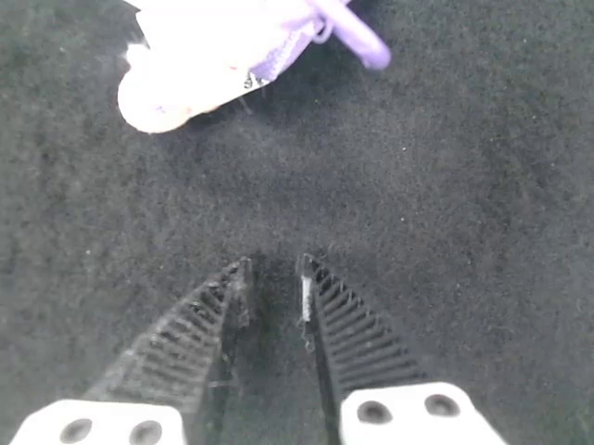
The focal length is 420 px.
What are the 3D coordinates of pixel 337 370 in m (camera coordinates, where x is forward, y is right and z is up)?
(0.087, 0.009, -0.032)

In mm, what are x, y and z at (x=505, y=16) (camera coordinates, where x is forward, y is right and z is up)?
(145, 73, 69)

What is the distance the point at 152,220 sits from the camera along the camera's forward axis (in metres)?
0.13

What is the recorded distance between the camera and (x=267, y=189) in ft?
0.43

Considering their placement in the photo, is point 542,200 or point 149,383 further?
point 542,200

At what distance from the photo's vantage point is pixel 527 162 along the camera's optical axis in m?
0.14

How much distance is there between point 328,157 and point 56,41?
8.8cm

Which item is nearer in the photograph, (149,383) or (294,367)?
(149,383)

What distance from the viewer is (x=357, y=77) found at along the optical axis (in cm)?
13.7

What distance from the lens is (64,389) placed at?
12.4 centimetres

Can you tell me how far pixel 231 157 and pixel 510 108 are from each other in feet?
0.32

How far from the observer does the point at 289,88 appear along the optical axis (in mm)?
134

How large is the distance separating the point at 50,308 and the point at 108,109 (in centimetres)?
6.1

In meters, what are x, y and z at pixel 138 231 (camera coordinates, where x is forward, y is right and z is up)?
(0.127, -0.046, -0.004)

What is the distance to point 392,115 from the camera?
13.9 centimetres

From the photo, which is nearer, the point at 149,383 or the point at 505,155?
the point at 149,383

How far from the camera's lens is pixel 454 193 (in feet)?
0.46

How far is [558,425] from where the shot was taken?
5.66 inches

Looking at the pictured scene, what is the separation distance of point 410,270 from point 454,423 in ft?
0.22

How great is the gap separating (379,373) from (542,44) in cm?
13.0
